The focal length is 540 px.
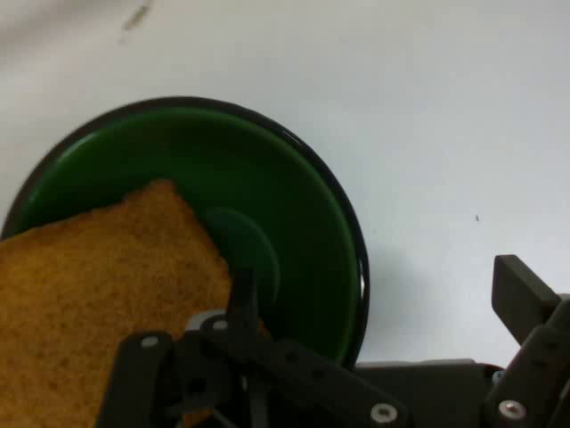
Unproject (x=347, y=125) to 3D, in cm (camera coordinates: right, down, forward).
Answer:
(3.4, -4.8, 29.5)

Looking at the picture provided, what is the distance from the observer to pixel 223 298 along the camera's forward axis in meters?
0.23

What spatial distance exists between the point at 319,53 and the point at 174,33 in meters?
0.08

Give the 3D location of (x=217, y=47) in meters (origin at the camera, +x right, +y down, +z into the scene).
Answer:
(-0.037, -0.090, 0.294)

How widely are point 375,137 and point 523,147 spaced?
0.08m

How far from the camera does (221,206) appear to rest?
0.893 feet

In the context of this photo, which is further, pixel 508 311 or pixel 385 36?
pixel 385 36

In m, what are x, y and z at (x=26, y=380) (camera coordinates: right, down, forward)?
(-0.095, 0.062, 0.200)

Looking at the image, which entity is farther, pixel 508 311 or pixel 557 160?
pixel 557 160

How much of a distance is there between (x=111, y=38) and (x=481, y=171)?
8.37 inches

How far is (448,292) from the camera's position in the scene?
29.3cm

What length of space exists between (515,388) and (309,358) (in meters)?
0.04

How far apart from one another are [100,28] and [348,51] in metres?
0.13

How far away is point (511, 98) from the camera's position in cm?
30.0

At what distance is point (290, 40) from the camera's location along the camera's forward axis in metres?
0.30

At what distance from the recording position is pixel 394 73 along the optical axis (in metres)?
0.30

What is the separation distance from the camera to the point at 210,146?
249 millimetres

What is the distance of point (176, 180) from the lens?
25.7 cm

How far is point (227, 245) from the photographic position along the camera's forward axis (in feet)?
0.90

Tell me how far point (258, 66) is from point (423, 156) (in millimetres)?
103

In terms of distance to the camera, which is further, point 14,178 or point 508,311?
point 14,178
